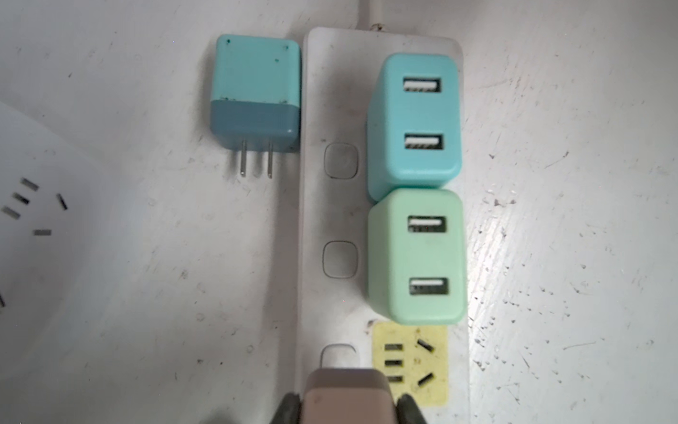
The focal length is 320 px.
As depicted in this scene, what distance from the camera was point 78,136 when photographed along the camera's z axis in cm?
16.9

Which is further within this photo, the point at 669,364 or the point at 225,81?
the point at 669,364

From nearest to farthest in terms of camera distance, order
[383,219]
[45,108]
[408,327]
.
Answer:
[383,219] → [408,327] → [45,108]

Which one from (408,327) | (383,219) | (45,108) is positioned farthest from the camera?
(45,108)

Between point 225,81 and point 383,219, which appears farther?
point 225,81

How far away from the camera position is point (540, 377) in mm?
171

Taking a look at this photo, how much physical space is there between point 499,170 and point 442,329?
96 mm

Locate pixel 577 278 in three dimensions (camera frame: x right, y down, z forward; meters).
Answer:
(0.137, 0.036, 0.180)

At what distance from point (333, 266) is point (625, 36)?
0.231m

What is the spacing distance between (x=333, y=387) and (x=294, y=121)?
108 millimetres

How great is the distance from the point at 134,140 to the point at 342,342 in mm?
142

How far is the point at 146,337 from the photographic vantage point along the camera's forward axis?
159 mm

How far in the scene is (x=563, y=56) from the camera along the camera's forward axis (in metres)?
0.196

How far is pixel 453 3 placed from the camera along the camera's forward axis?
0.639ft

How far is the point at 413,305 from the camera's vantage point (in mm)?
96

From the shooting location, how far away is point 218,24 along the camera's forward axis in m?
0.182

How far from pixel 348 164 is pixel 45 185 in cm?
12.6

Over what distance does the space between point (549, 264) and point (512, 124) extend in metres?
0.079

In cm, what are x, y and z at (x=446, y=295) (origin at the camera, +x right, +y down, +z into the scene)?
(3.3, 2.4, 9.7)

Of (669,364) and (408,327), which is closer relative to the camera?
(408,327)

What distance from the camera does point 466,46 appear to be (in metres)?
0.192

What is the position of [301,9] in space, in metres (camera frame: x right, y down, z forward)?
(-0.021, -0.106, 0.187)

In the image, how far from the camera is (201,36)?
0.591 ft
